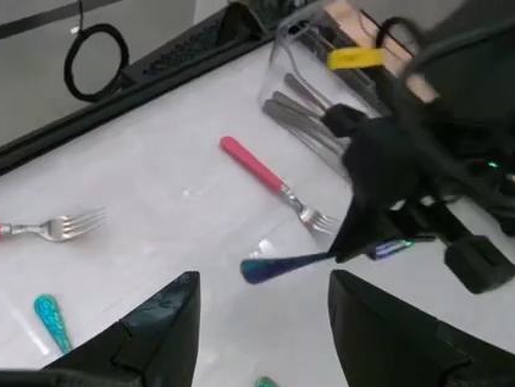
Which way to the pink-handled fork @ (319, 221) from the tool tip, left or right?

It's right for the pink-handled fork @ (319, 221).

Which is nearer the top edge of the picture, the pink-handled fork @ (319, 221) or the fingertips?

The pink-handled fork @ (319, 221) is nearer the top of the picture than the fingertips.

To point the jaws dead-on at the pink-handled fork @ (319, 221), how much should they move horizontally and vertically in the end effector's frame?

You'd move 10.5cm right and 10.6cm down.

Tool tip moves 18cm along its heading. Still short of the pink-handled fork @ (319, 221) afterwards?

Yes

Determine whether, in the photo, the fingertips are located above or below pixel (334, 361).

In the photo, the fingertips are above pixel (334, 361).

